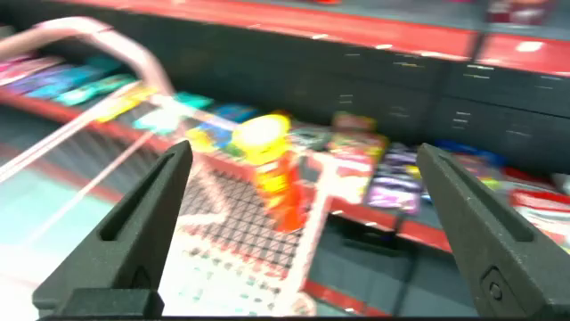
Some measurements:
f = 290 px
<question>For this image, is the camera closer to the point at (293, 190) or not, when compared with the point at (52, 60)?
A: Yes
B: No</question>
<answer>A: Yes</answer>
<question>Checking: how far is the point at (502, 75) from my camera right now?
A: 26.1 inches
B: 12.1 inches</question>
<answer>A: 26.1 inches</answer>
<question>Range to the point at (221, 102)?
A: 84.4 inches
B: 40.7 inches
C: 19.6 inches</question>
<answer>B: 40.7 inches</answer>
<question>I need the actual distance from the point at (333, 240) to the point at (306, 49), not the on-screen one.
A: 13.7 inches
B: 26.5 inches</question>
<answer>B: 26.5 inches</answer>
